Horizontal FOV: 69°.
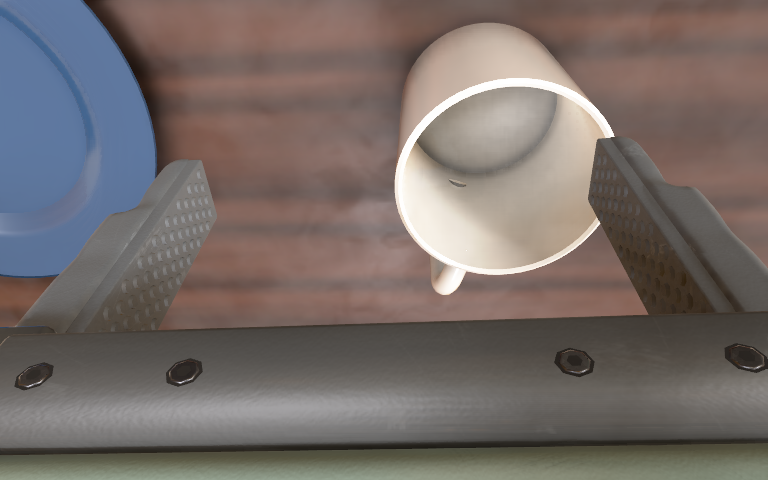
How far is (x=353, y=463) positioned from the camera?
6.0 cm

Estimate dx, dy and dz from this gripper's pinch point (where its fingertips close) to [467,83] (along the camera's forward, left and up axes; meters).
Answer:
(0.046, -0.028, 0.041)

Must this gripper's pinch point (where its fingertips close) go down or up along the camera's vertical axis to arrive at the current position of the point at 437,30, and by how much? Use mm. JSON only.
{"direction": "up", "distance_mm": 89}

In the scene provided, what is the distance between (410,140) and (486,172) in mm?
117

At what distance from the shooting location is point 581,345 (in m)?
0.072

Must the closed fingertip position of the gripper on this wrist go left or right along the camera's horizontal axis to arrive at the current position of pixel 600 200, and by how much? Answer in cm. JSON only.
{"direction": "right", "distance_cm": 5.5}

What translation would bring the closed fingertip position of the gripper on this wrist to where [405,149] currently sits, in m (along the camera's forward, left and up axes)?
(0.056, -0.005, 0.018)

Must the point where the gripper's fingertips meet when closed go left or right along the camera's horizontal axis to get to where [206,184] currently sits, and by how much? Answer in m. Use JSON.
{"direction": "left", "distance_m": 0.056}

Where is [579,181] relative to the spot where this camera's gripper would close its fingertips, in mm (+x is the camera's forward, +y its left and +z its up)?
(94, -86, 9)

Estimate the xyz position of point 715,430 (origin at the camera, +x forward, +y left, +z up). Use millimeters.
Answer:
(61, -36, -21)

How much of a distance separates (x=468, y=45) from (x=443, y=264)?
110 millimetres

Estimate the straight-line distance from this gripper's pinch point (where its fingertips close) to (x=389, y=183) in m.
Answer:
0.174

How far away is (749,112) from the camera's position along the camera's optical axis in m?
0.303

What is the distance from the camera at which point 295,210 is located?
34.9 centimetres

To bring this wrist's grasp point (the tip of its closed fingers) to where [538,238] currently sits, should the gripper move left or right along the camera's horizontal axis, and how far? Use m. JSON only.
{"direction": "right", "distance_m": 0.068}

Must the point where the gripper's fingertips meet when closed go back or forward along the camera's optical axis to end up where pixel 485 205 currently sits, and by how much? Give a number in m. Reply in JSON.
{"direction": "forward", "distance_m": 0.132}

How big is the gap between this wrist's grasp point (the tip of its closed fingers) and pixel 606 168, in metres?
0.057

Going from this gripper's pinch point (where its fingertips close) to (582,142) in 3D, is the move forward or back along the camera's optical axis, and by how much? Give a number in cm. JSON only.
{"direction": "forward", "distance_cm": 9.5}

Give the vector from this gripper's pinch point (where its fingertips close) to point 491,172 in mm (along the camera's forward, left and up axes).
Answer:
(158, -58, 21)

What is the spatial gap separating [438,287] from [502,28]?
0.423ft
